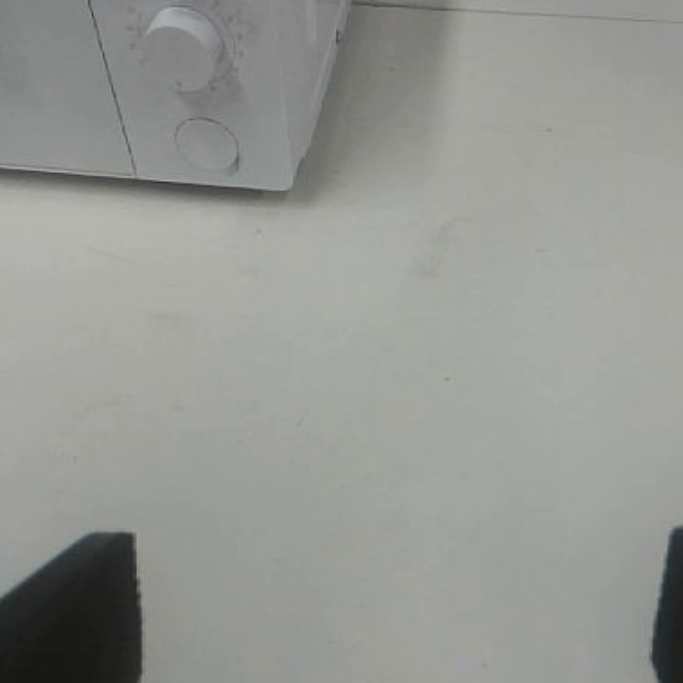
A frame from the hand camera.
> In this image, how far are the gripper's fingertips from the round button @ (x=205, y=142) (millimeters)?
426 mm away.
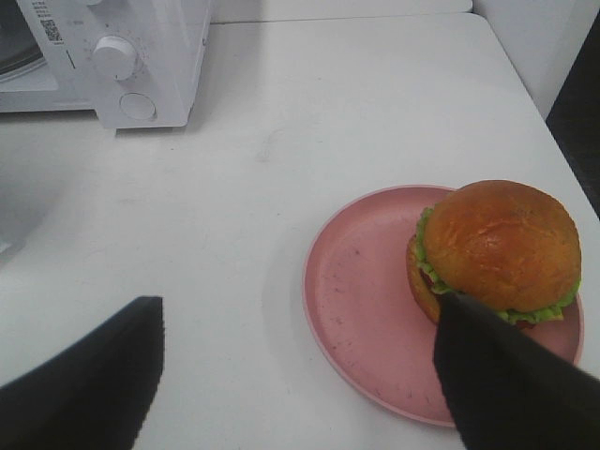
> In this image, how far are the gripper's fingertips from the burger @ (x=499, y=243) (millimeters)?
212 mm away.
